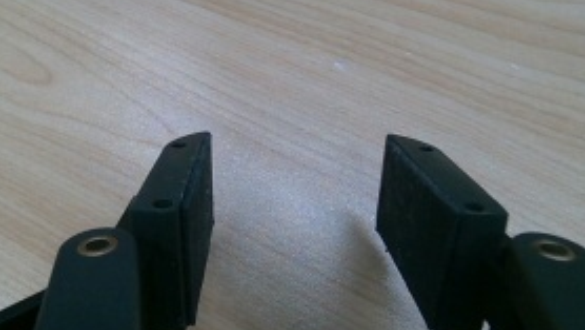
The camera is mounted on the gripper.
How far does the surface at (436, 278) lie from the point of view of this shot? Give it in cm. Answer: 7.9 cm
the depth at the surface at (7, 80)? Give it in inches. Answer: 5.0 in
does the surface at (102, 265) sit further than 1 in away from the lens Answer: yes
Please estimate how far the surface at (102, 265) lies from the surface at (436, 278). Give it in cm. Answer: 5.4 cm
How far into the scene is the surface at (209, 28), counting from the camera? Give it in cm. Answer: 14.4 cm
